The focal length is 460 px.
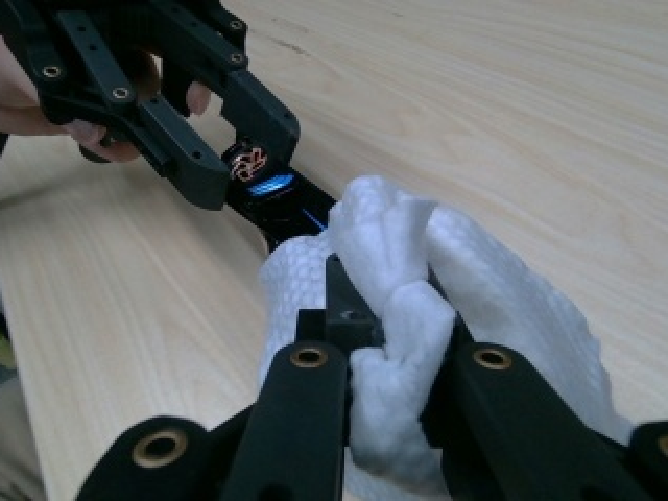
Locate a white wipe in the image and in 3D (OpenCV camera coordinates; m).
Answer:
[408, 291], at (0.013, 0.007, 0.078)

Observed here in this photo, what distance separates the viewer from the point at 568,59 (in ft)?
0.92

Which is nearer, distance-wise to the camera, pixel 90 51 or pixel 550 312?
pixel 550 312

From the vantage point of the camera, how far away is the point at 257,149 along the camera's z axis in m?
0.18

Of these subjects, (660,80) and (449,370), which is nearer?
(449,370)

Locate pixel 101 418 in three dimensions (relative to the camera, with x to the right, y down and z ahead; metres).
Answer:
(-0.098, 0.071, 0.189)

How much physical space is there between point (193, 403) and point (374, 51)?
0.913ft

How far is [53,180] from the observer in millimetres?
325

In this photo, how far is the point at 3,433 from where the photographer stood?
0.29m

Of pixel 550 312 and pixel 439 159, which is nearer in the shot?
pixel 550 312

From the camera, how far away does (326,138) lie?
28.2cm

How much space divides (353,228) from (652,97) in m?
0.24

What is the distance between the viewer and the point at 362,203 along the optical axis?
0.299ft

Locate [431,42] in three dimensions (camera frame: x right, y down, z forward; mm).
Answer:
(71, -151, 330)

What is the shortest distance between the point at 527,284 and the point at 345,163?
0.18m

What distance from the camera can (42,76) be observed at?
0.16 meters

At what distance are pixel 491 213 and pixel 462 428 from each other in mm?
164

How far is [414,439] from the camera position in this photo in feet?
0.23
